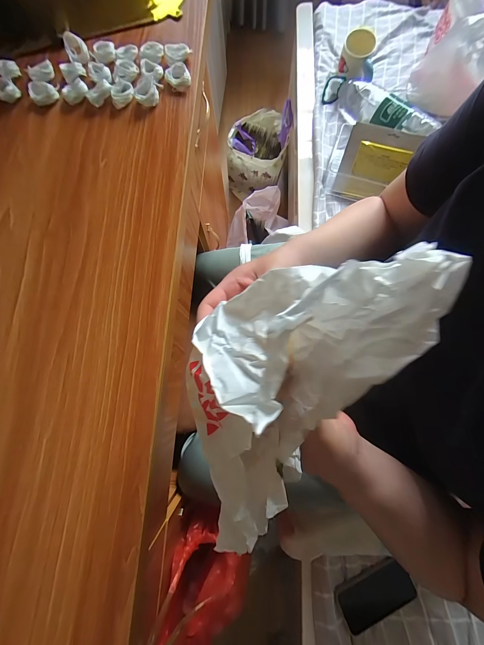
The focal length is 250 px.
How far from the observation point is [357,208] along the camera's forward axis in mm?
356

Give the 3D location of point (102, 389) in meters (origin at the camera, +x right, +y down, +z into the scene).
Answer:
(-0.133, 0.063, 0.238)

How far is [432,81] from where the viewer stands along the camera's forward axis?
665mm

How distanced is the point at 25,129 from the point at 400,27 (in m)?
1.079

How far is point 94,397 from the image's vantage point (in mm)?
236

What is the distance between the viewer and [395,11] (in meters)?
0.756

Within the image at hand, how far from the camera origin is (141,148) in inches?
11.50

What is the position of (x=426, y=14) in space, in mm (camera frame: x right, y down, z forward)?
(554, -923, 750)

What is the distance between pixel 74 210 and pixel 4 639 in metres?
0.381

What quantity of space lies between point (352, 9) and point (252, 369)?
1225 mm

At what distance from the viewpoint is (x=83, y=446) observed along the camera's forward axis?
22.7 cm

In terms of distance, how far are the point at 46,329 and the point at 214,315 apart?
0.199 m

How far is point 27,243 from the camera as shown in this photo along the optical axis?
27.5cm

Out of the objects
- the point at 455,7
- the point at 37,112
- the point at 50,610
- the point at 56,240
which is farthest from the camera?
the point at 455,7

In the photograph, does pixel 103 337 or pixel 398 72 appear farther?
pixel 398 72

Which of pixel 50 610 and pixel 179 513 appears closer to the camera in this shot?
pixel 50 610

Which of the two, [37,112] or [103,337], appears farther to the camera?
[37,112]

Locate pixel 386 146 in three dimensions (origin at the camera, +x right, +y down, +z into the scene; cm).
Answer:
(35.2, -42.9, 61.1)

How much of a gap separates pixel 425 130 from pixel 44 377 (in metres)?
0.941

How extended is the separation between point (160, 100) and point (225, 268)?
0.930ft

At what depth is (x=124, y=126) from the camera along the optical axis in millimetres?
302

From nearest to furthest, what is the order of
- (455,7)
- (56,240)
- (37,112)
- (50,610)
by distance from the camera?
(50,610) → (56,240) → (37,112) → (455,7)

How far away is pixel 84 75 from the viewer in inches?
12.50
